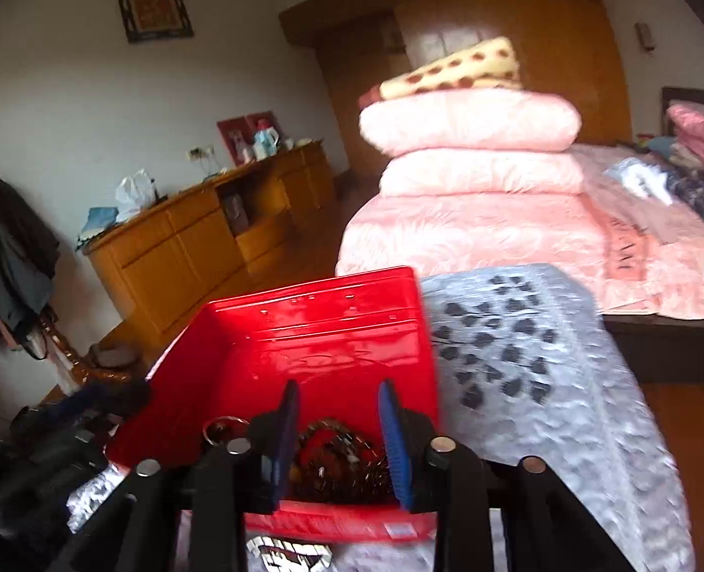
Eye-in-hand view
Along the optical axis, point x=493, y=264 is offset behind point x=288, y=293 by 13 inches.
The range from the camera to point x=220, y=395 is 12 inches.
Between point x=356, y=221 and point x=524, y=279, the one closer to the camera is point x=524, y=279.
